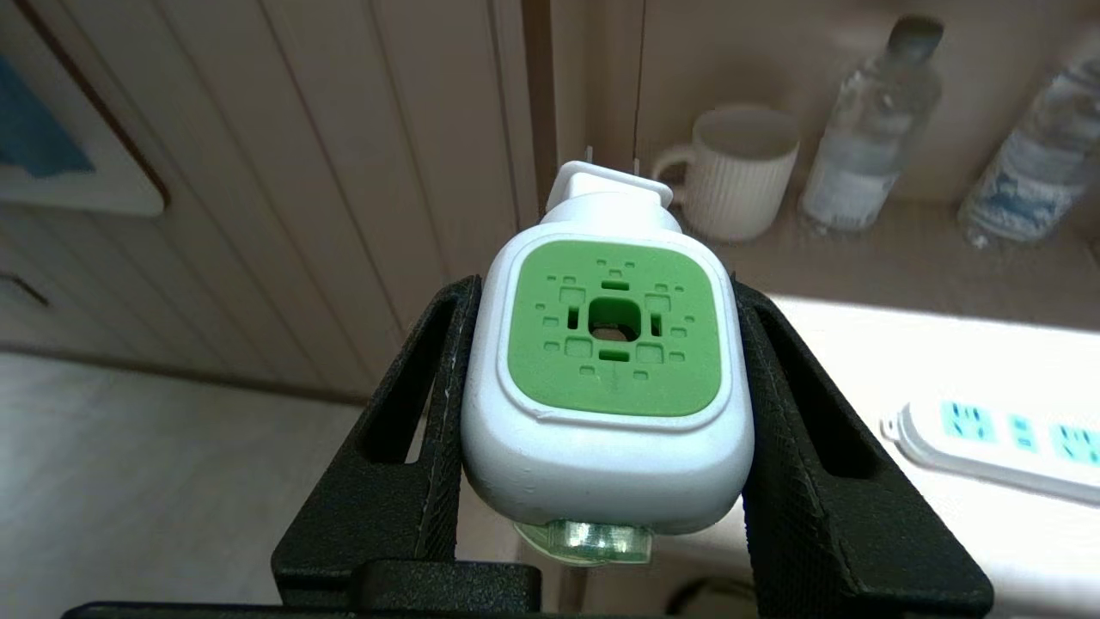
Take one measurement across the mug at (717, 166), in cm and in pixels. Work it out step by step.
True size ≈ 10.9 cm
Opposite edges: (668, 149), (785, 190)
Apparent size = √((785 - 668)² + (190 - 149)²) = 124 px
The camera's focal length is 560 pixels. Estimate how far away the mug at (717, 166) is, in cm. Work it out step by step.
Distance = focal length × true size / apparent size = 560 × 10.9 / 124 = 49.2 cm
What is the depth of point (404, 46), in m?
0.588
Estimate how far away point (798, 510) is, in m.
0.080
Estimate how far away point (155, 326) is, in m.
1.277
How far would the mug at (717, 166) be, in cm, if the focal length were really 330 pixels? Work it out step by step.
Distance = focal length × true size / apparent size = 330 × 10.9 / 124 = 29.0 cm
